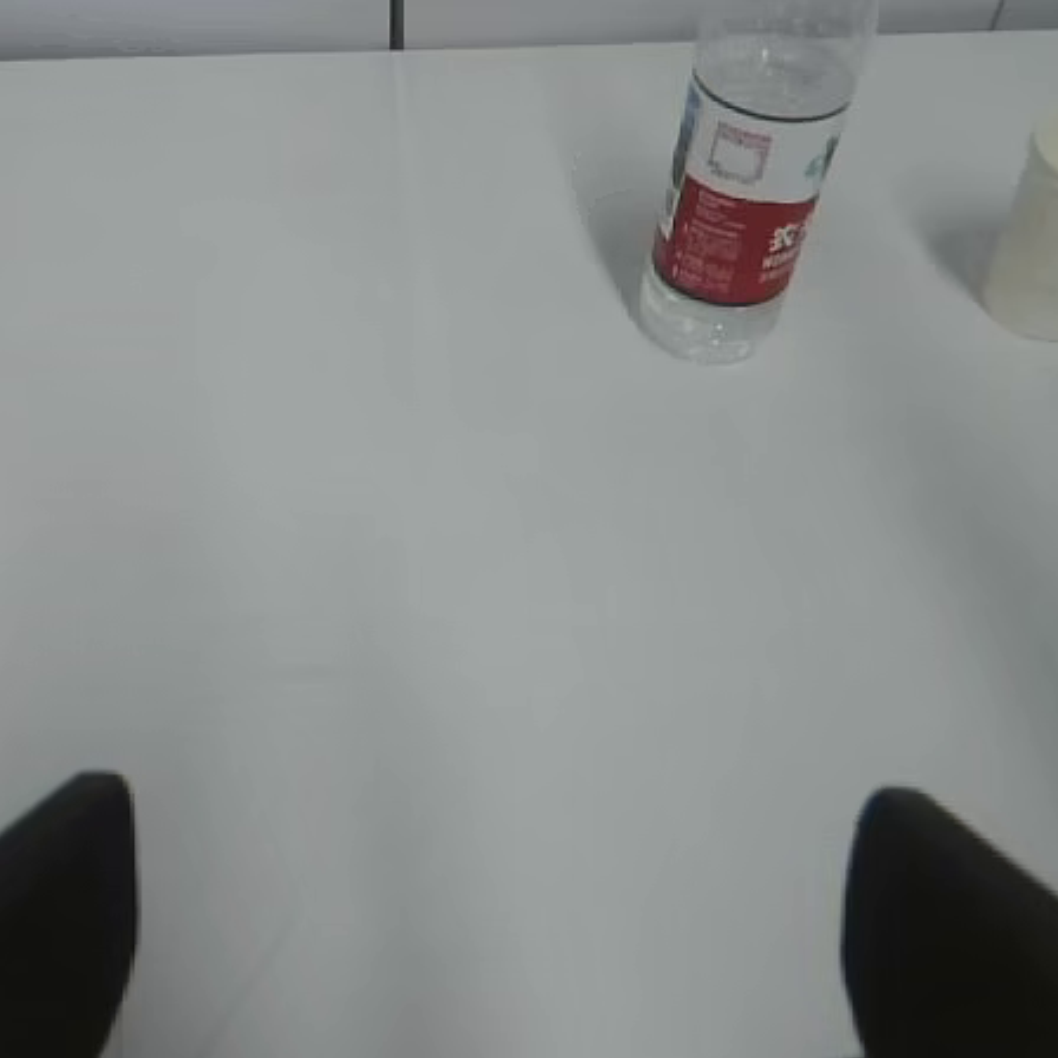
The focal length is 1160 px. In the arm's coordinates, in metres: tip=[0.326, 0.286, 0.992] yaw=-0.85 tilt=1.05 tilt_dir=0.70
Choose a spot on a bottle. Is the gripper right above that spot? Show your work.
Bottle: at (735, 204)
Going straight down, the gripper lands: below the image
Offset right in the image ≈ 0.096 m
Offset up in the image ≈ 0.326 m
Image right, in the arm's axes = (cos(yaw), sin(yaw)) = (cos(-0.85), sin(-0.85)) = (0.660, -0.751)
Image up, in the arm's axes = (-sin(yaw), cos(yaw)) = (0.751, 0.660)
Move = offset right × image right + offset up × image up = 0.096 × (0.660, -0.751) + 0.326 × (0.751, 0.660) = (0.308, 0.143) m
New position = tip + move = (0.326, 0.286) + (0.308, 0.143) = (0.634, 0.429) m
Distance to move = √(0.308² + 0.143²) = 0.340 m
Lined up (within 0.02 m)? 0.340 ≥ 0.02, so no
